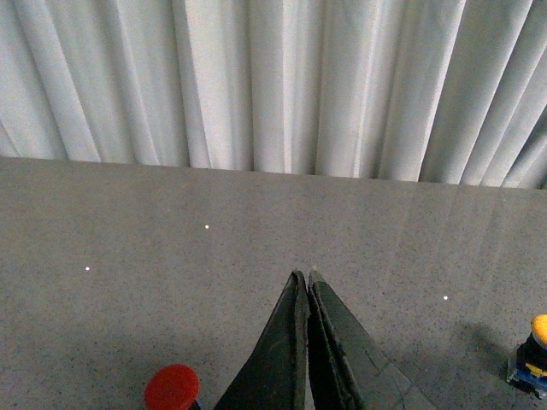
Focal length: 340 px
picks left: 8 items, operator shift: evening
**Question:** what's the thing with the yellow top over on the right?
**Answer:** a small jar or bottle

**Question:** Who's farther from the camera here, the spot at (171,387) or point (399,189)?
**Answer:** point (399,189)

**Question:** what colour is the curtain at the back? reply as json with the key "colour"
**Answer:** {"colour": "white"}

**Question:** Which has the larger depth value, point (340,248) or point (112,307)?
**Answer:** point (340,248)

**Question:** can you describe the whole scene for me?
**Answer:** a mostly empty grey surface stretches back to a pale pleated curtain. dark gripper fingers point in from the bottom, with a red-topped container just left of them and a yellow-topped one at the right edge. a few tiny white specks are scattered on the surface.

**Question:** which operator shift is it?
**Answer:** evening

